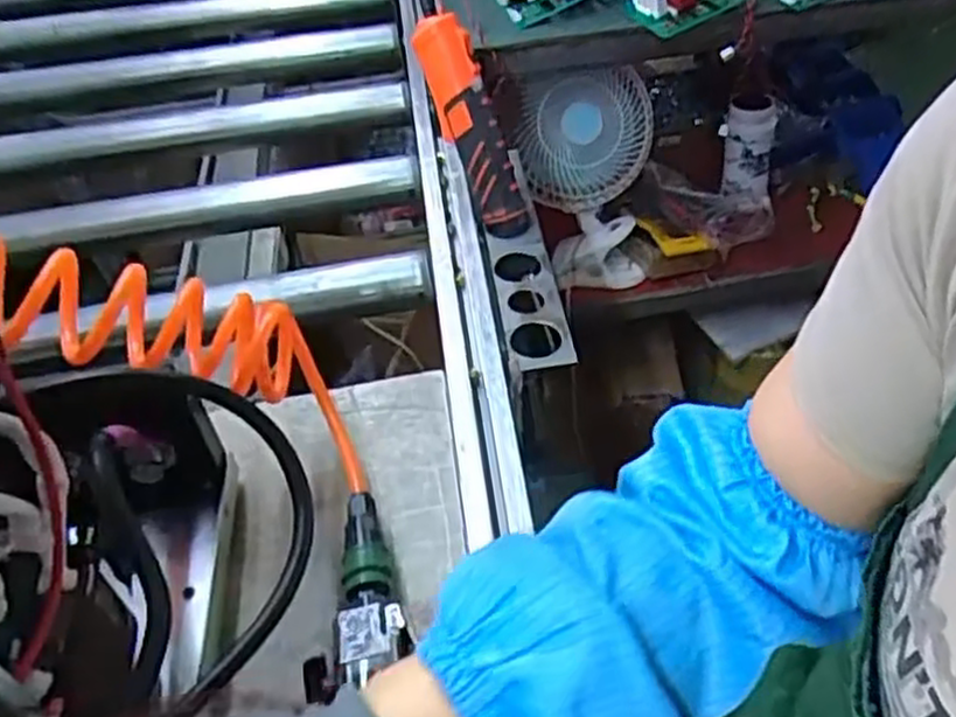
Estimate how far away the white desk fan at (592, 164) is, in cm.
115.4
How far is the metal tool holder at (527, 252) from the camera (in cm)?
73.0
